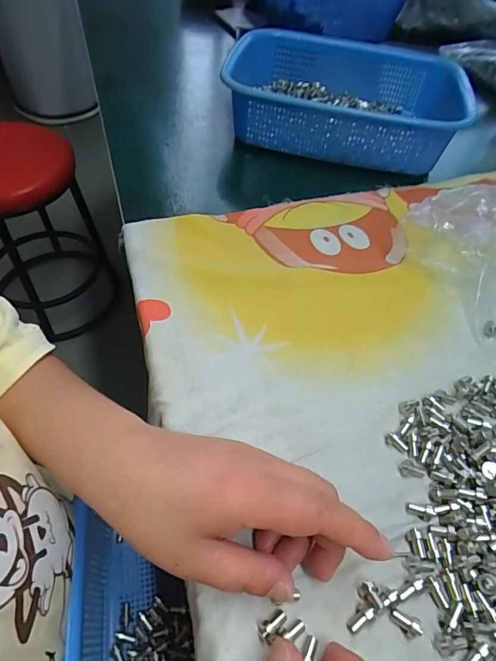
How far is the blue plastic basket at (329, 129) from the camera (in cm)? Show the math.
Endpoints: (220, 78), (474, 118)
Actual size ~ 31.7 cm
Size in the image = sqrt((474 - 220)**2 + (118 - 78)**2) = 257 px
Focal length ~ 410 px
Depth = focal length * actual size / size in the image = 410 * 31.7 / 257 = 50.6 cm
